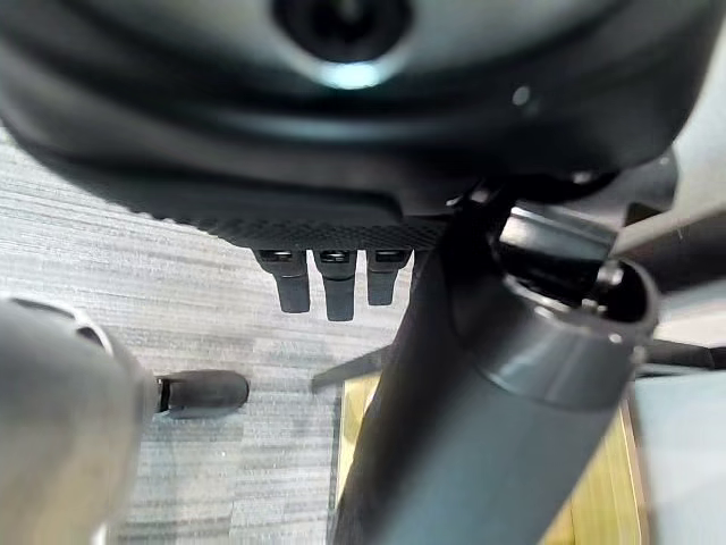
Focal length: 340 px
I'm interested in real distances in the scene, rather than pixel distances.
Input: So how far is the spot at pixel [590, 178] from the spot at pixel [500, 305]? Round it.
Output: 3 centimeters.
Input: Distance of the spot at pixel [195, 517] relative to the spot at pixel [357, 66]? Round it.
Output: 67 centimeters.
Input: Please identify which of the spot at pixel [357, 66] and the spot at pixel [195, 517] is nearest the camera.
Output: The spot at pixel [357, 66].
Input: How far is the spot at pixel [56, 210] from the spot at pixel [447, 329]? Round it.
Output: 74 centimeters.
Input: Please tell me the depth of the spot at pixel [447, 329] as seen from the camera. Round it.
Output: 7 centimeters.
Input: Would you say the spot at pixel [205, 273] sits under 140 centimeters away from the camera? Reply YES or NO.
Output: YES.
